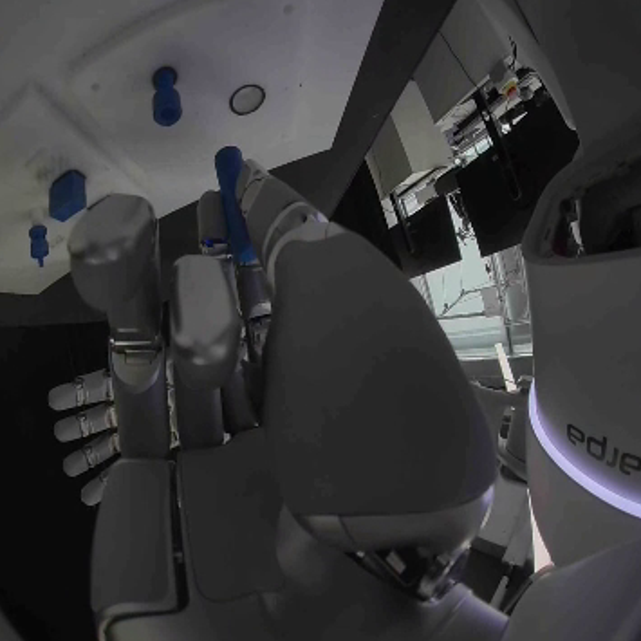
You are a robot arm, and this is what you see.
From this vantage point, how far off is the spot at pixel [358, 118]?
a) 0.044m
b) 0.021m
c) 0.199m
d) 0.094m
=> c)
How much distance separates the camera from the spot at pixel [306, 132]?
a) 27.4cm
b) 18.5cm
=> b)
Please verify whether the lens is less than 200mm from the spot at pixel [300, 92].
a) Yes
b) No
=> a)
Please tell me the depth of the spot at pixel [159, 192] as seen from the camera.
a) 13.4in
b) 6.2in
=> b)
